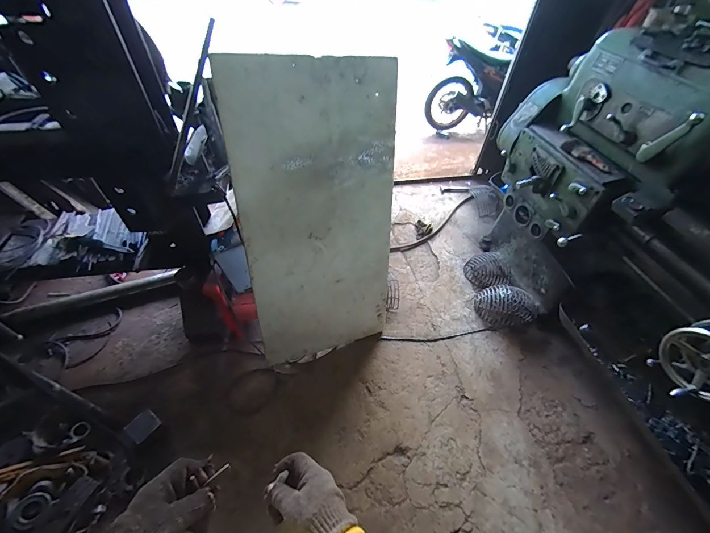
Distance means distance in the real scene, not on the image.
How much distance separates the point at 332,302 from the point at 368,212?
17.14 inches

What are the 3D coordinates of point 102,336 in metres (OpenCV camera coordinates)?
(-1.215, 0.338, 1.563)

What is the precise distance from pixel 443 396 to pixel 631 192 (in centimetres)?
111.3

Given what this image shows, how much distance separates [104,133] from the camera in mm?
1094

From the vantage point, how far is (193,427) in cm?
130.0

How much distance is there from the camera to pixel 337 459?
129.3 cm

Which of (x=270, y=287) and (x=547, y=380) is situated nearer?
(x=270, y=287)

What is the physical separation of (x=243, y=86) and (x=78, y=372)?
1437 millimetres

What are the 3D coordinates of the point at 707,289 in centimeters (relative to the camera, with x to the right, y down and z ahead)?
(115.4, 7.5, 106.4)

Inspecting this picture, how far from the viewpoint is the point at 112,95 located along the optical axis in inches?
40.51

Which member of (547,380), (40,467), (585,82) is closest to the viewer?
(40,467)

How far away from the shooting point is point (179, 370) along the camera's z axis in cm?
146.3

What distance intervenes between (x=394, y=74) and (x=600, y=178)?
906 millimetres

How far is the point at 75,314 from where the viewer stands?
1599 millimetres

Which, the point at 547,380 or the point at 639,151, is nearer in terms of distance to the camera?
the point at 639,151

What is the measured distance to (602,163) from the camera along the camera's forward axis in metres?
1.311

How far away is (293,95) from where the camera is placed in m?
1.001

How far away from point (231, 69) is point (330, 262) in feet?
2.399

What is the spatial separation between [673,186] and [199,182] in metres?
1.695

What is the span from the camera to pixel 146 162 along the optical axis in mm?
1209

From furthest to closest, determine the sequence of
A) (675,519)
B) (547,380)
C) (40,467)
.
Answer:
(547,380)
(675,519)
(40,467)

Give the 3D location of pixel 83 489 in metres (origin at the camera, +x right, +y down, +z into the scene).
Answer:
(-0.859, 0.705, 1.027)

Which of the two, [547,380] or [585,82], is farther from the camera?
[547,380]
